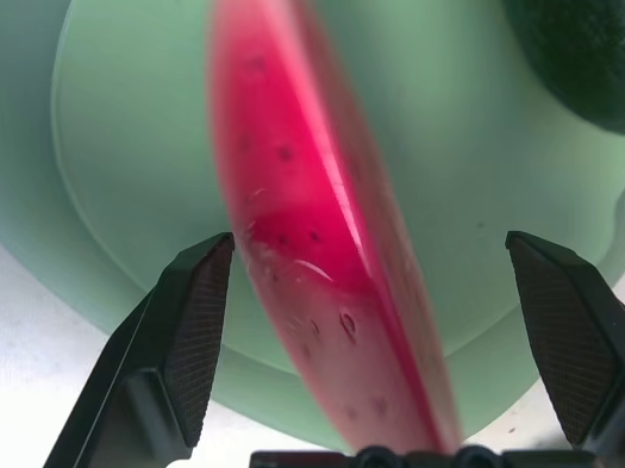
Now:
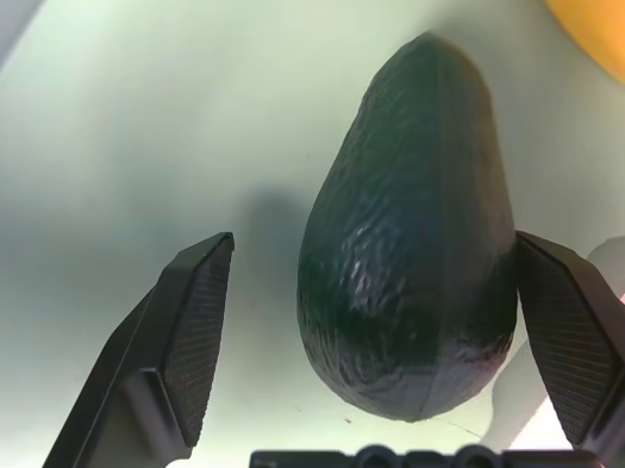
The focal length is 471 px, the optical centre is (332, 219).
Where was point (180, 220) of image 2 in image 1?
[355, 18]
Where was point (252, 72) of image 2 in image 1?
out of view
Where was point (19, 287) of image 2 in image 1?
[196, 75]
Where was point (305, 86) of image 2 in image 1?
out of view
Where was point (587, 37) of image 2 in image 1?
out of view
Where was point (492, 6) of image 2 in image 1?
out of view
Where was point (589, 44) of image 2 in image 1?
out of view
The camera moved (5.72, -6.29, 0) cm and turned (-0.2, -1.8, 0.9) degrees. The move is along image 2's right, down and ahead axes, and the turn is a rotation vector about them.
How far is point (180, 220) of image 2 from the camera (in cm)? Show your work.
In image 1: (355, 18)
Lens distortion: small
Corrected for the turn = (355, 18) rotated by (0.2, 1.8, -0.9) degrees = (367, 15)
Shift in y = 15 - 220 = -205 px
Pixels from centre = 15 - 219 = -204 px
Depth = (focal length * move down - pixels from centre * move ahead) / shift = (471 * (-6.29) - (-204) * 0) / (-205) = (-2962.59 - 0) / (-205) = -2962.59 / (-205) = 14.5 cm
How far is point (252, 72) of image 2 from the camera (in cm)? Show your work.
In image 1: out of view, so can't triangulate
Depth by eye ~ 14.0 cm
